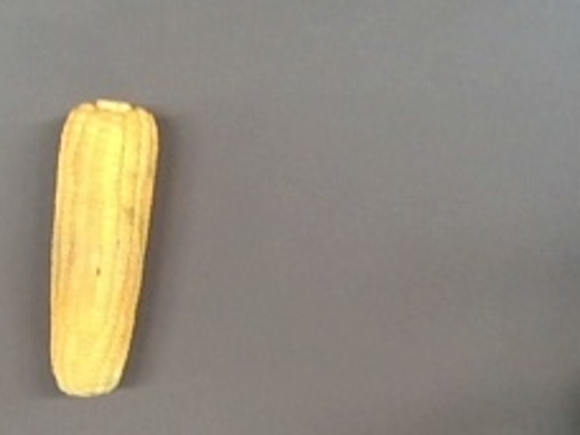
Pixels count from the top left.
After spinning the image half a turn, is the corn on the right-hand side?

yes

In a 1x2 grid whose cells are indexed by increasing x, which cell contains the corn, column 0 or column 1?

column 0

